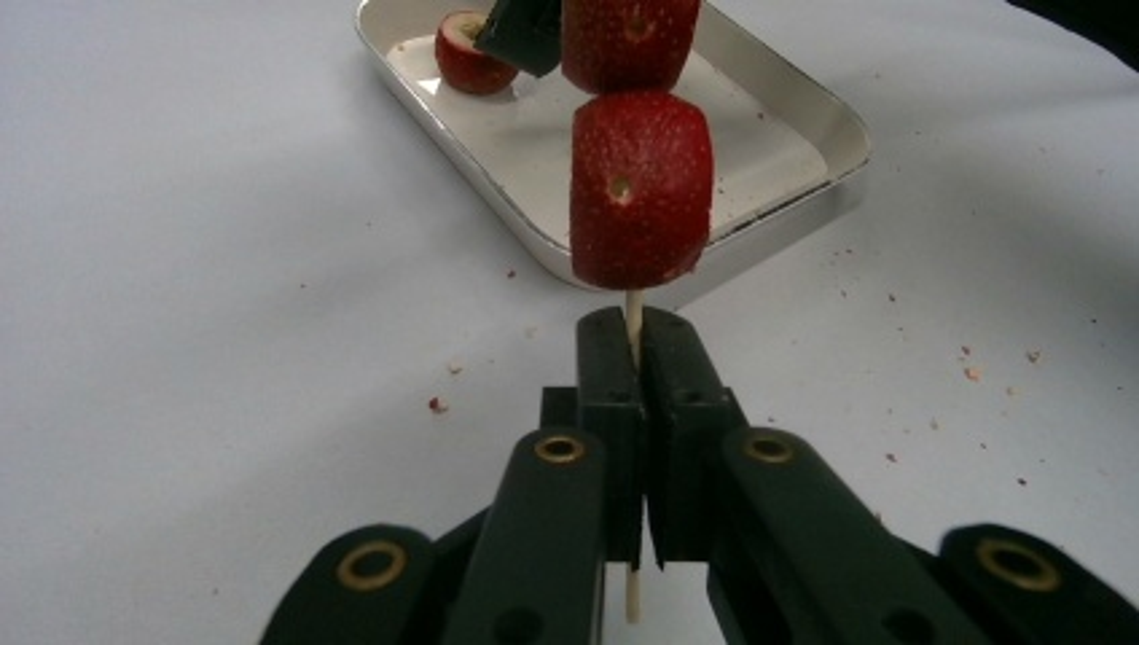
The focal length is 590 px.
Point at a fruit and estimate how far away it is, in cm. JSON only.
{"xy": [643, 141], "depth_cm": 7.9}
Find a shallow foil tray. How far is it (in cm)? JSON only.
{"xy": [788, 135], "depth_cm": 23.2}
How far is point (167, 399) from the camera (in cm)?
12.5
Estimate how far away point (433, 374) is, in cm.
14.2
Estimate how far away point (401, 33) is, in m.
0.214
